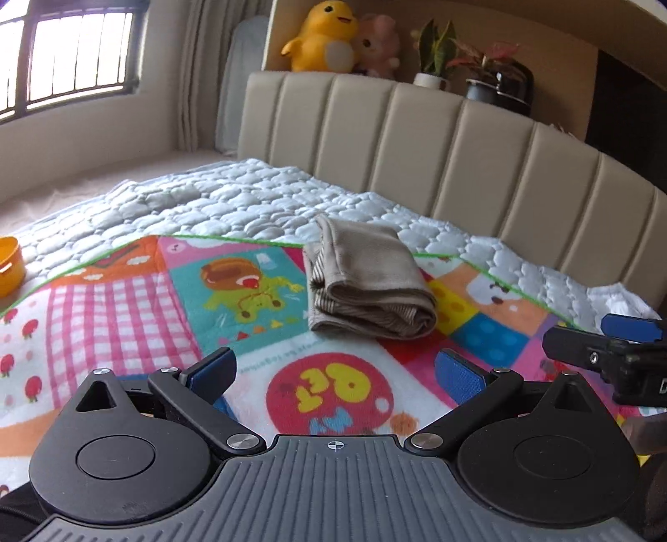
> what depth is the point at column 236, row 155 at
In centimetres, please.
Roughly 151.0cm.
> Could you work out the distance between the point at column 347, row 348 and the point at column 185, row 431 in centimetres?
About 29.8cm apart.
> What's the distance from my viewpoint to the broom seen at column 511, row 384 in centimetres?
I can't see the broom here.
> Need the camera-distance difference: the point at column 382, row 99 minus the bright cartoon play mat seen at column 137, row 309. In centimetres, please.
The point at column 382, row 99 is farther by 39.2cm.
